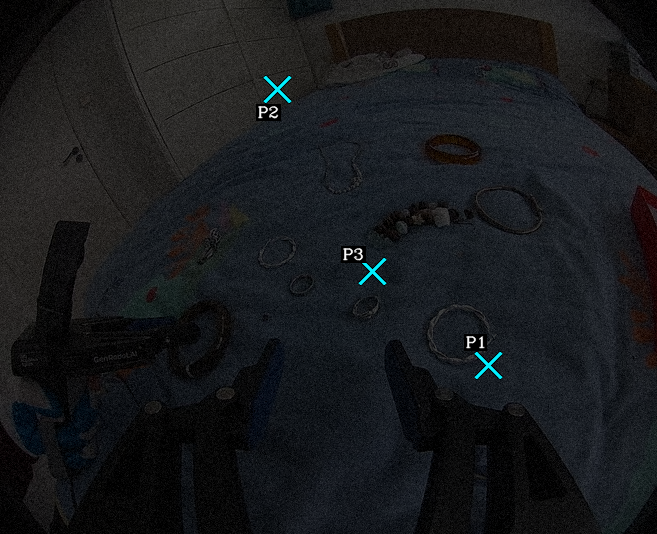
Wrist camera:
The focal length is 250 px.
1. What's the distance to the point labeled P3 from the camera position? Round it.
0.19 m
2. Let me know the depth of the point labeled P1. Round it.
0.12 m
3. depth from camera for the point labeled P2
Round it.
1.30 m
